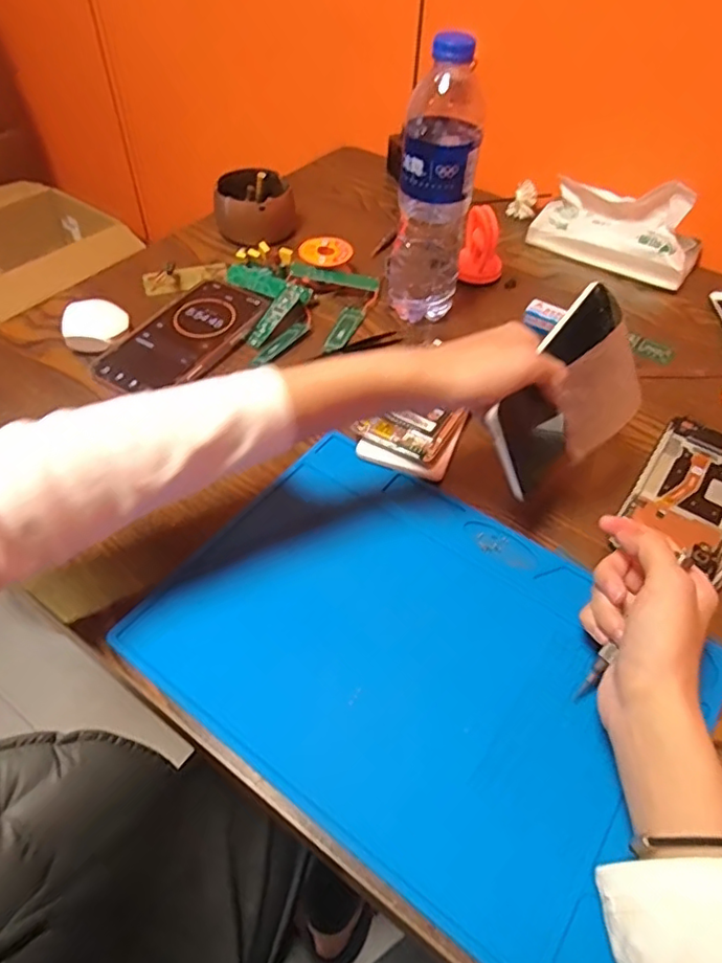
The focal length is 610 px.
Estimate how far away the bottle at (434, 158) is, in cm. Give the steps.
Edge pixels: (459, 30), (409, 323)
Physical size ≈ 25.8 cm
Apparent size = sqrt((459 - 409)^2 + (323 - 30)^2) = 297 px
Distance from the camera = focal length * physical size / apparent size = 610 * 25.8 / 297 = 53.0 cm
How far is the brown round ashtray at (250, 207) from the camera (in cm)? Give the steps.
Edge pixels: (213, 207), (296, 207)
Physical size ≈ 9.3 cm
Apparent size = 296 - 213 = 83 px
Distance from the camera = focal length * physical size / apparent size = 610 * 9.3 / 83 = 68.3 cm
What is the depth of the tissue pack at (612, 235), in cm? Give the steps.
Edge pixels: (539, 211), (696, 262)
Physical size ≈ 17.9 cm
Apparent size = sqrt((696 - 539)^2 + (262 - 211)^2) = 165 px
Distance from the camera = focal length * physical size / apparent size = 610 * 17.9 / 165 = 66.2 cm
